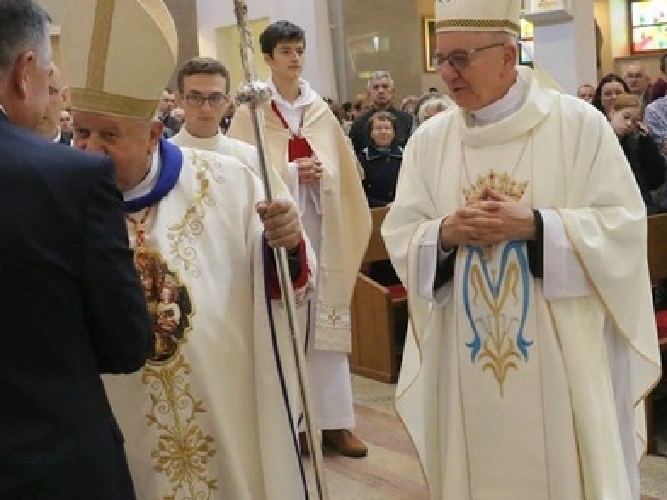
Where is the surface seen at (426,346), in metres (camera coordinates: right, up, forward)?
(0.26, -0.27, 3.10)

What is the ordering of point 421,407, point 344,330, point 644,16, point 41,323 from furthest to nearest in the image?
point 644,16, point 344,330, point 421,407, point 41,323

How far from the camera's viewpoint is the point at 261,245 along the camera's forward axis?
2747 millimetres

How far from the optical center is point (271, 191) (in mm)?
2629

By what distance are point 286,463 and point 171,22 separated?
3.61 feet

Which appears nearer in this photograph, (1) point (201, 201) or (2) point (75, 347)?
(2) point (75, 347)

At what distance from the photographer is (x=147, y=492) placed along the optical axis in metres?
2.56

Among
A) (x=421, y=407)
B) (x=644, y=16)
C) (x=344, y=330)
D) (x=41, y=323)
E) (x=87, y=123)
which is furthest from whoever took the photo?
(x=644, y=16)

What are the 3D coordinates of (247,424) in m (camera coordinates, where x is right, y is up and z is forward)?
(-0.21, -0.43, 2.72)

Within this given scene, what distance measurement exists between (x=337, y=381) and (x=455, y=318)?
6.44 feet

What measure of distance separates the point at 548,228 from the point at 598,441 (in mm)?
566

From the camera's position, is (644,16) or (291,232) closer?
(291,232)

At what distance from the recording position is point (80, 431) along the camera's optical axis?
6.20ft

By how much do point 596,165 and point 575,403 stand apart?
638 millimetres

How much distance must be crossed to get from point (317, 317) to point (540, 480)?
85.4 inches

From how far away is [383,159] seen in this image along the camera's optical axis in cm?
692

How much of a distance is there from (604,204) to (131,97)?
126 cm

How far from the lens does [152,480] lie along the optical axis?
2560 mm

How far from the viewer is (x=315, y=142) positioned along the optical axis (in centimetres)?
498

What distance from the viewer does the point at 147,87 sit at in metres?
2.54

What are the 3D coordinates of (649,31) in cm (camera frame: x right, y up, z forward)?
(572, 397, 1961)

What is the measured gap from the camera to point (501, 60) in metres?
2.98
